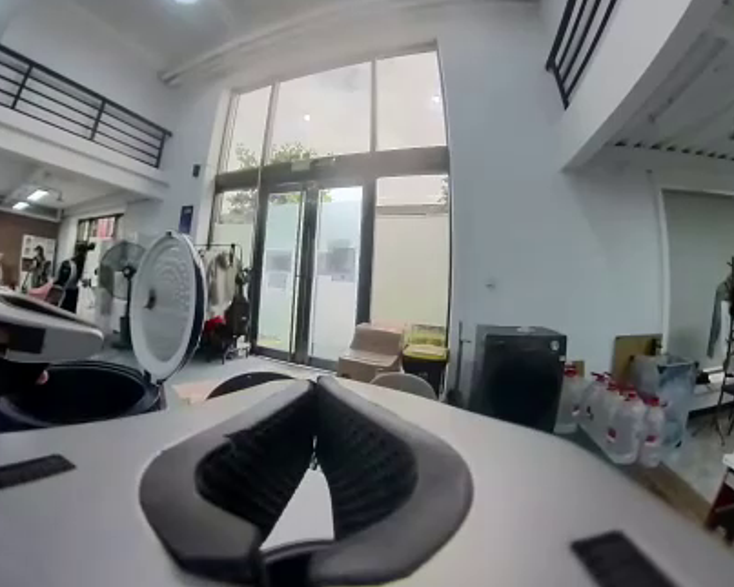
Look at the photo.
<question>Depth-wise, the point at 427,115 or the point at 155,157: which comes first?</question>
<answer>the point at 427,115</answer>
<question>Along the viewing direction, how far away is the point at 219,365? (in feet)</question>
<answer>approx. 11.5 feet</answer>
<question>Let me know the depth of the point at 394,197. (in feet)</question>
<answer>approx. 11.7 feet</answer>
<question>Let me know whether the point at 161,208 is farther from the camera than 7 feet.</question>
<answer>yes</answer>
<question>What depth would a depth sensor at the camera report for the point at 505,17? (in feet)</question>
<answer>approx. 8.9 feet</answer>
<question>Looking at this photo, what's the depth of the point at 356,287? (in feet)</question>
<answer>approx. 12.2 feet</answer>
